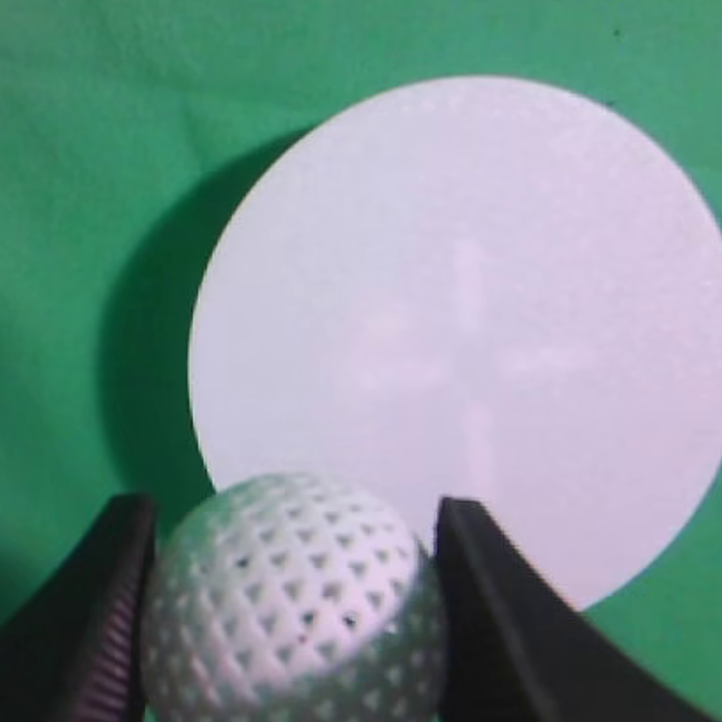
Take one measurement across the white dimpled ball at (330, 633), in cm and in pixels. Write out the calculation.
True span: about 3.4 cm
Opposite edges: (144, 633), (443, 633)
Apparent span = 443 - 144 = 299 px
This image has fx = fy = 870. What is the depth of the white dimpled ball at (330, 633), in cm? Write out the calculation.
Depth = focal length * true span / apparent span = 870 * 3.4 / 299 = 9.9 cm
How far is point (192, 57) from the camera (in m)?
0.192
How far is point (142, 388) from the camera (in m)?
0.195
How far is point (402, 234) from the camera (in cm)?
18.1
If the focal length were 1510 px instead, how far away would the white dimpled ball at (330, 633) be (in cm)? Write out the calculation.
Depth = focal length * true span / apparent span = 1510 * 3.4 / 299 = 17.2 cm
